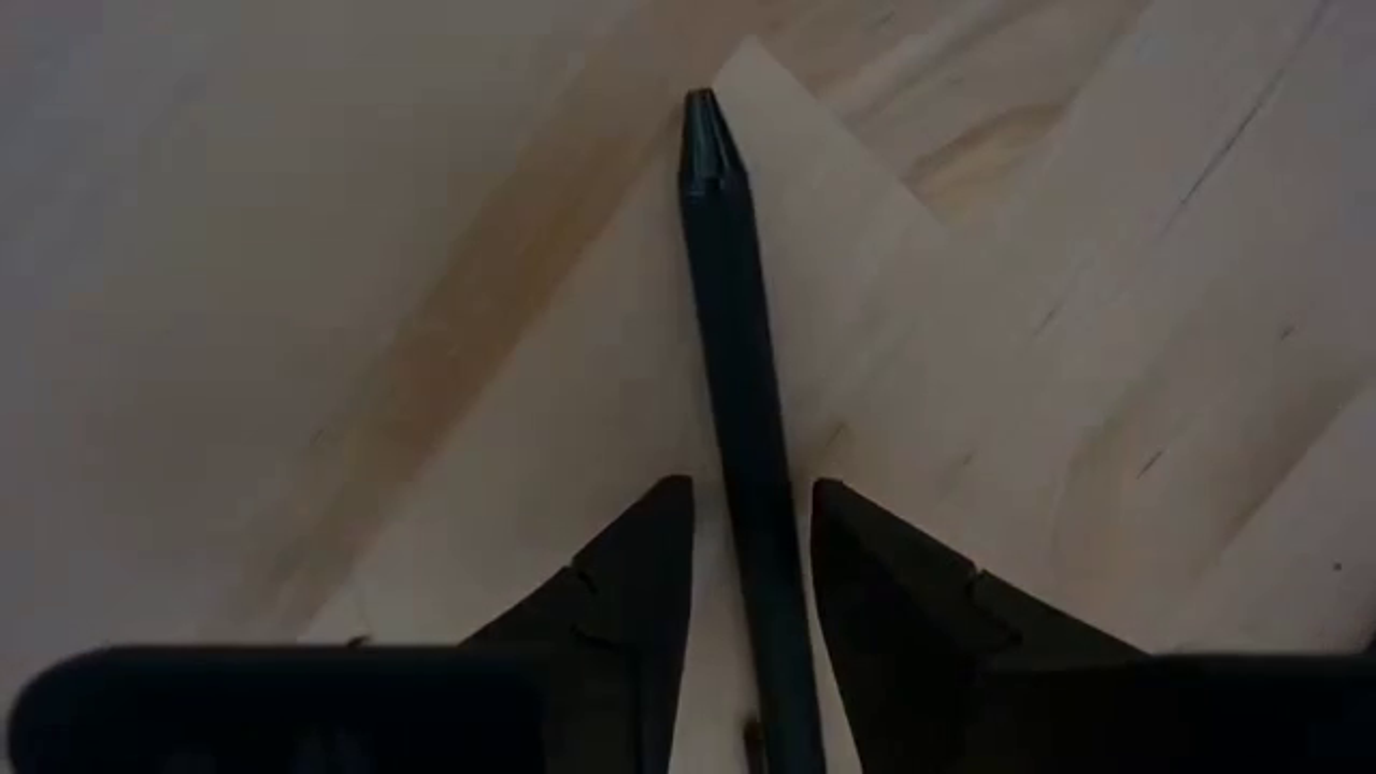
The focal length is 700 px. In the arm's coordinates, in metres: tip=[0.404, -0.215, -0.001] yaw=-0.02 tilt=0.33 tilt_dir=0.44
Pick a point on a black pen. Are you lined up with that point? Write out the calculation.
Black pen: at (729, 323)
Going straight down, the gripper lands at: (757, 514)
Error right in the picture ≈ -0.005 m
Error up in the picture ≈ 0.030 m
Picture right, in the arm's axes = (cos(yaw), sin(yaw)) = (cos(-0.02), sin(-0.02)) = (1.000, -0.020)
Picture up, in the arm's axes = (-sin(yaw), cos(yaw)) = (0.020, 1.000)
Move = error right · picture right + error up · picture up = -0.005 · (1.000, -0.020) + 0.030 · (0.020, 1.000) = (-0.004, 0.030) m
Target = tip + move = (0.404, -0.215) + (-0.004, 0.030) = (0.400, -0.185) m
Distance to move = √((-0.004)² + 0.030²) = 0.030 m
Lined up (within 0.02 m)? 0.030 ≥ 0.02, so no
